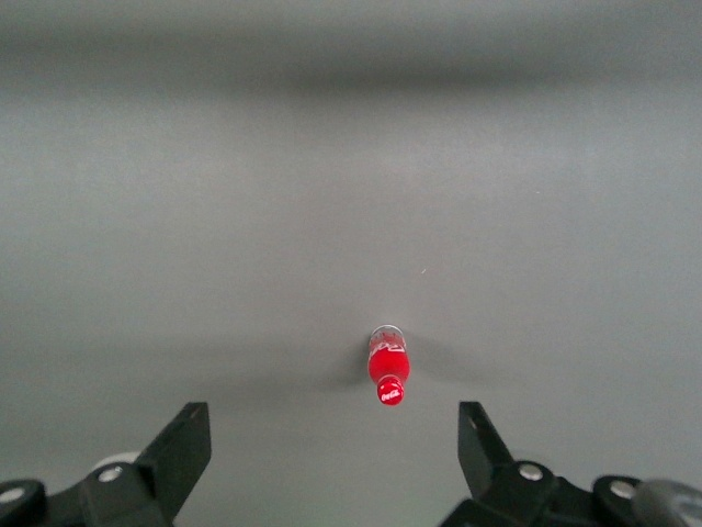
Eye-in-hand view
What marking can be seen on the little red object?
It has white, flowing script-like lettering on it.
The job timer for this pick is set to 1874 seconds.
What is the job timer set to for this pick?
The job timer is set to 1874 seconds.
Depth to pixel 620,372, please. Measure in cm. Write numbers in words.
Sixty-four centimetres
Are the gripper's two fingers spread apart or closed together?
Spread apart
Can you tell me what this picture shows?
A small red bottle-shaped object with white lettering sits on a plain grey surface, with two black gripper fingers reaching in from the bottom corners.
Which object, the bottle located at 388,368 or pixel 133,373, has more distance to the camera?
Pixel 133,373
